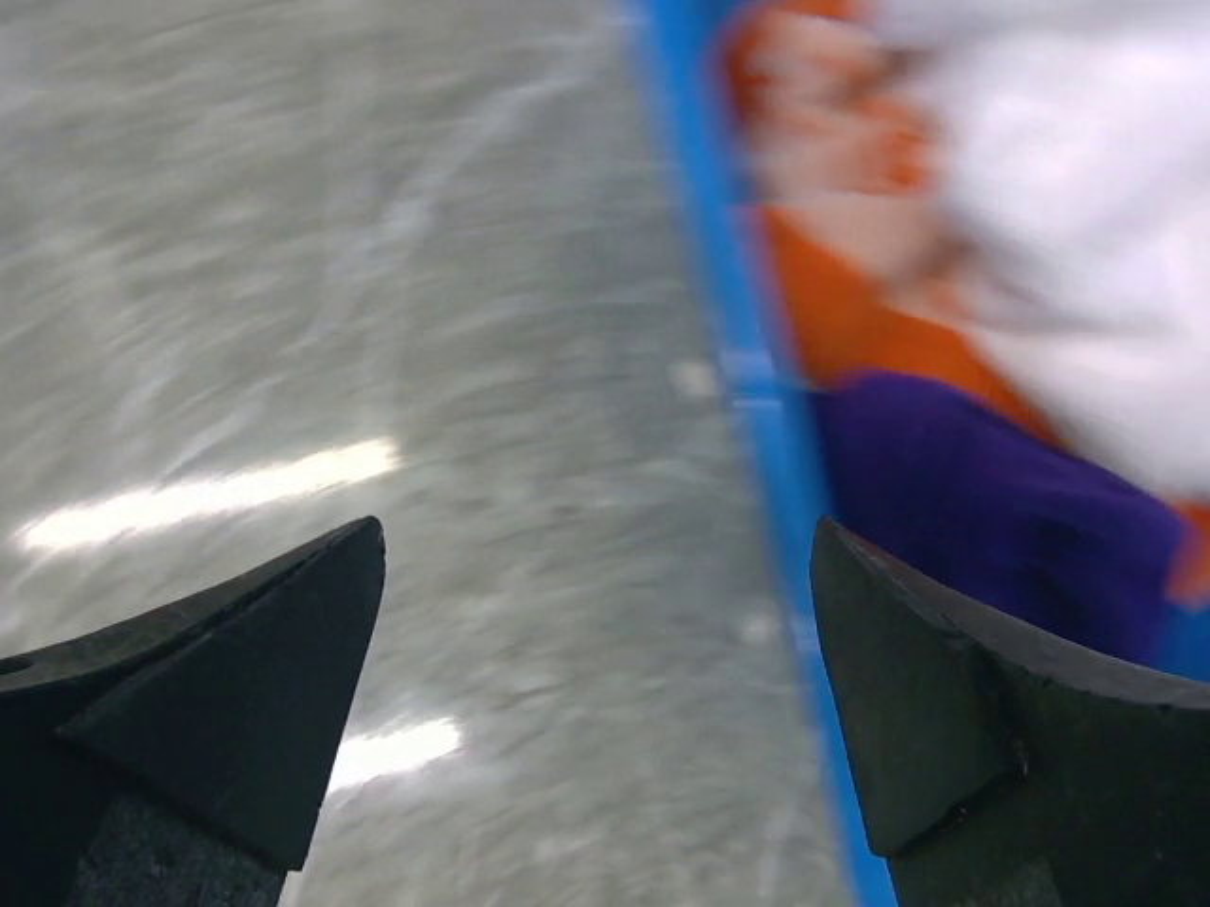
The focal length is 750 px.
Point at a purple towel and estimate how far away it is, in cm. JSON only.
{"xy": [1010, 520], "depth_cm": 22.9}
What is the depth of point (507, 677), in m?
0.34
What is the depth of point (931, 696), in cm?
9.1
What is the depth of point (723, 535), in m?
0.35
